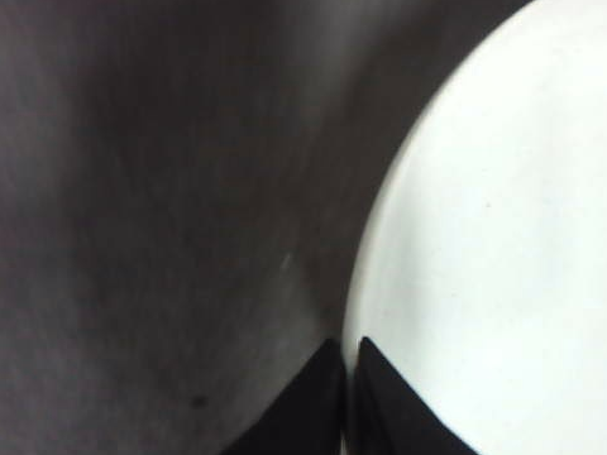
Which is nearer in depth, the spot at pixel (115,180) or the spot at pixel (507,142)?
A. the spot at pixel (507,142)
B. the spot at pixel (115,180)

A

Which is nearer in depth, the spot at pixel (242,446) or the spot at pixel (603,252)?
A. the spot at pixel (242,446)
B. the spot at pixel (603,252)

A

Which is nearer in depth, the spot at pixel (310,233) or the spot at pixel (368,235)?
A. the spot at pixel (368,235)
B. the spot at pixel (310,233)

A

